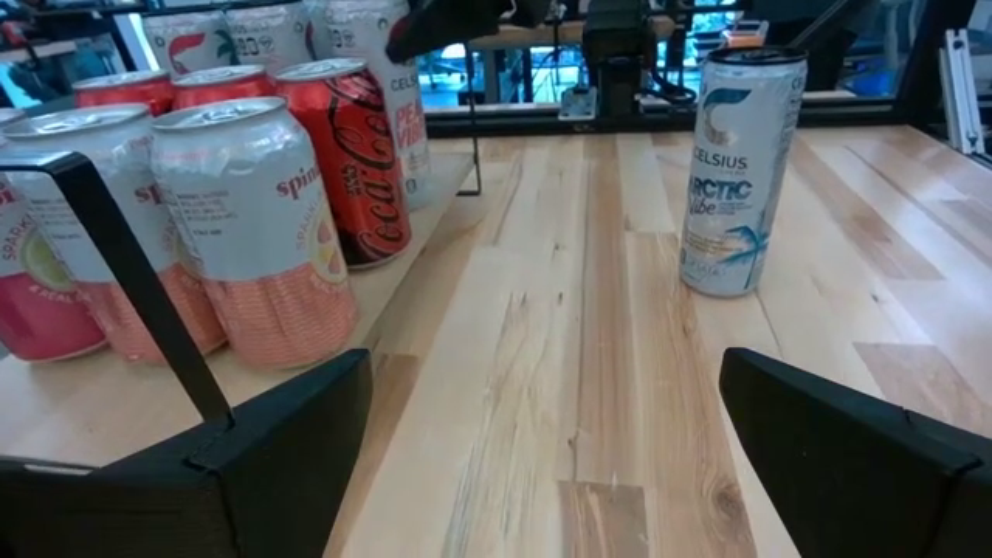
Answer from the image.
Prompt: Judging by the image, how wide do you think the Spindrift can located at column 752, row 76 is?
[a] 177 millimetres
[b] 55 millimetres
[c] 99 millimetres
Response: [b]

Prompt: how long the Spindrift can located at column 752, row 76 is?
[a] 165 millimetres
[b] 239 millimetres
[c] 114 millimetres
Response: [a]

Prompt: depth of the Spindrift can located at column 752, row 76
[a] 600 millimetres
[b] 282 millimetres
[c] 411 millimetres
Response: [b]

